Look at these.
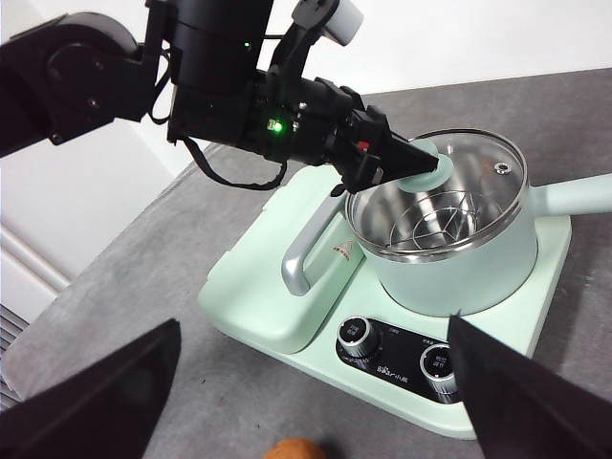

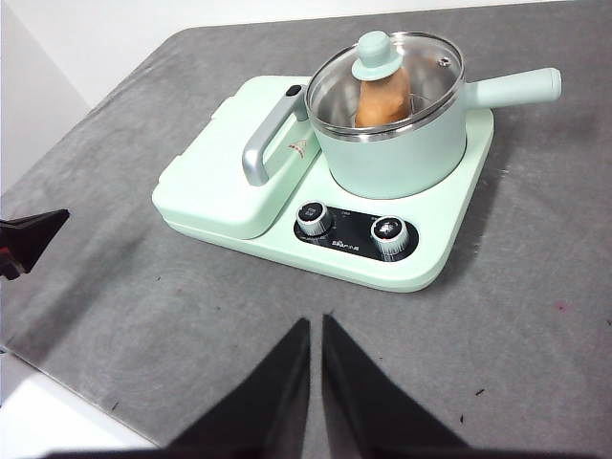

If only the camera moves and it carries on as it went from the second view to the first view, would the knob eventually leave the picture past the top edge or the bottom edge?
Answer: the bottom edge
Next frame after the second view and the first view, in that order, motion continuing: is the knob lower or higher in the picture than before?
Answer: lower
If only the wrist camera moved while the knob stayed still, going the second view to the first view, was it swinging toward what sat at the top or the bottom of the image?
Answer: the top
